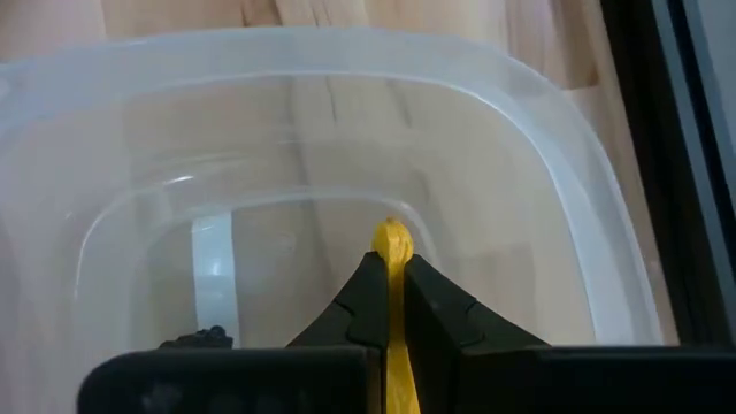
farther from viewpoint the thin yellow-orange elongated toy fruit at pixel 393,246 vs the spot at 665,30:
spot at 665,30
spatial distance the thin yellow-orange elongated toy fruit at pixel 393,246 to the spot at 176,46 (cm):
10.0
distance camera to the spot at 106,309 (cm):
11.5
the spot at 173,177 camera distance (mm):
122
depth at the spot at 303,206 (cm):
12.7
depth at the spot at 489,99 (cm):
14.1
